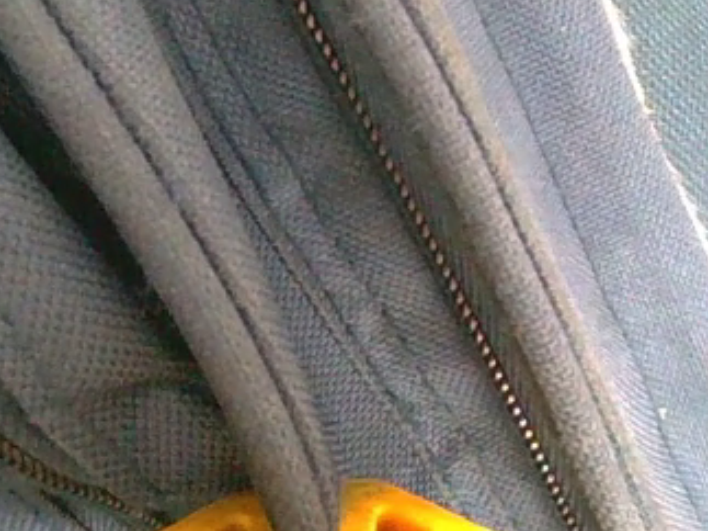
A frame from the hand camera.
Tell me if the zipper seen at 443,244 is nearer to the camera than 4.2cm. no
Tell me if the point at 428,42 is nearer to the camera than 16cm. yes
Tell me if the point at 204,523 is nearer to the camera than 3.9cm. no
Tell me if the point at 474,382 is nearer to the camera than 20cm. yes
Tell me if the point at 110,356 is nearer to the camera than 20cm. yes
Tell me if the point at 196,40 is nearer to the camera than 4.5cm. no
